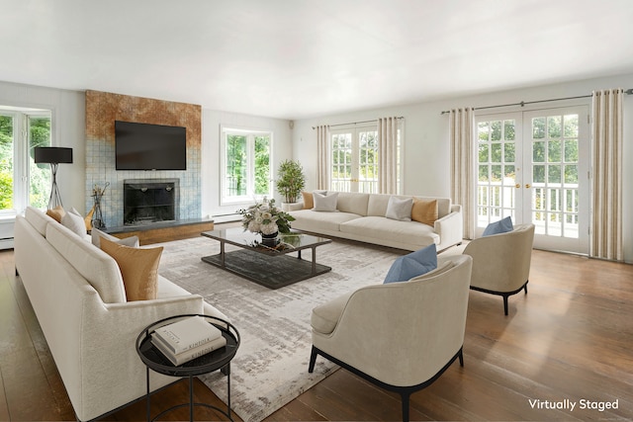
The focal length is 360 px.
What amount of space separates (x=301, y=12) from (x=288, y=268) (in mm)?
2633

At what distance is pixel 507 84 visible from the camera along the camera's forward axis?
5.30 metres

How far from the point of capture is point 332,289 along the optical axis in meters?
3.62

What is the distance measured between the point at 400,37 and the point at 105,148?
204 inches

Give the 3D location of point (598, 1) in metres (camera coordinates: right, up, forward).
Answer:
(2.16, 1.60, 2.75)

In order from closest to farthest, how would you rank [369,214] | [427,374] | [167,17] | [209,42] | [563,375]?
1. [427,374]
2. [563,375]
3. [167,17]
4. [209,42]
5. [369,214]

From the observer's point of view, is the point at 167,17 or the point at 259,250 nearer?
the point at 167,17

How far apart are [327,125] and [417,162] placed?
8.06 ft

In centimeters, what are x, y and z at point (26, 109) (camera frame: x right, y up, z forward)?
(-447, 157, 554)

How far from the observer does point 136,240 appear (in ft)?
9.13

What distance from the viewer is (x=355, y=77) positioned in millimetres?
4965

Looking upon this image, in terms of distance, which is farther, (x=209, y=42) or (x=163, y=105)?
(x=163, y=105)

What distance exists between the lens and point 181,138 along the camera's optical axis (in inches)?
271

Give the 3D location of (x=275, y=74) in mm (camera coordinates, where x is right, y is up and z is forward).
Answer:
(-548, 1821, 4801)

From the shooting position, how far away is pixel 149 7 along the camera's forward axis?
2.84 meters

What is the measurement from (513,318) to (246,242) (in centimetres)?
274

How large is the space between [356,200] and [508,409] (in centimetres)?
483

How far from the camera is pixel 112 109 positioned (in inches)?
239

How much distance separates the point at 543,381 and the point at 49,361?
3.02 meters

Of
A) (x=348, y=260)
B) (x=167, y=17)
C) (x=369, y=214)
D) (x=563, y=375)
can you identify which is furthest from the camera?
(x=369, y=214)

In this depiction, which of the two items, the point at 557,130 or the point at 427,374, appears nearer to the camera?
the point at 427,374

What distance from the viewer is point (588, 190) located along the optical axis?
5090mm

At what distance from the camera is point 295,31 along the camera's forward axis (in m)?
3.29
